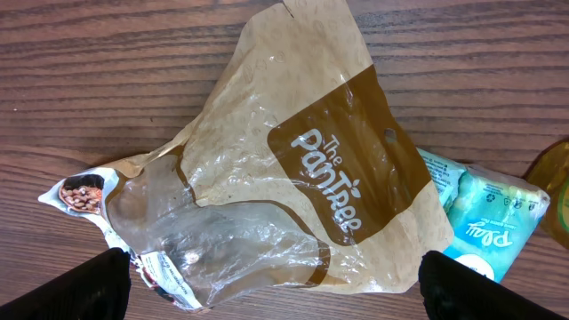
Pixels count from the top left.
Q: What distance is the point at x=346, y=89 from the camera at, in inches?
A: approx. 5.0 in
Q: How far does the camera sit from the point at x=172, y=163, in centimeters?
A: approx. 14.5 cm
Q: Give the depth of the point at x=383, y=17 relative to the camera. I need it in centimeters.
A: approx. 15.9 cm
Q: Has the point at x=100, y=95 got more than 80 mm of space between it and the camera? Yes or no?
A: yes
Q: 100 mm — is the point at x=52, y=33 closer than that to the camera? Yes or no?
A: no
